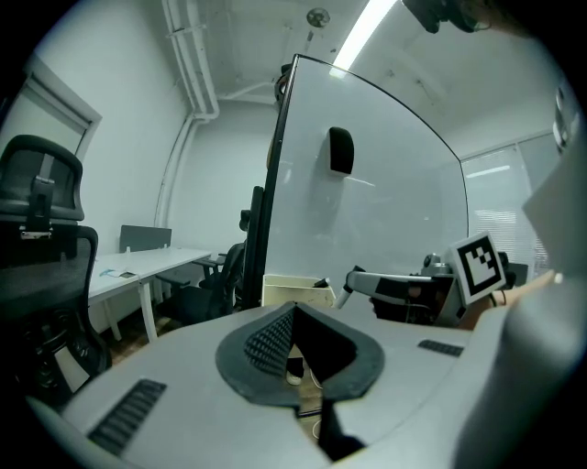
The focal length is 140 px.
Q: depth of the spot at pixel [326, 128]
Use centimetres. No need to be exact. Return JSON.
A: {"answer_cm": 29}
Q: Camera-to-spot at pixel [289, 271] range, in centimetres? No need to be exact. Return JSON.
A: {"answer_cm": 28}
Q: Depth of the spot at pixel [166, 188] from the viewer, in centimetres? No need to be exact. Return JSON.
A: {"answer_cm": 140}
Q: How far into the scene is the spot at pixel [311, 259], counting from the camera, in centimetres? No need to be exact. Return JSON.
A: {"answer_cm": 28}
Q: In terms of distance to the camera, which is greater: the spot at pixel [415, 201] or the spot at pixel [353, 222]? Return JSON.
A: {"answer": "spot at pixel [415, 201]"}
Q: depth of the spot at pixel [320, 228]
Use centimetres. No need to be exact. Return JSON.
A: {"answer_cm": 29}
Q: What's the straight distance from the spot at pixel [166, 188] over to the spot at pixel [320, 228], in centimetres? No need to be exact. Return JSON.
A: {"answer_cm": 213}
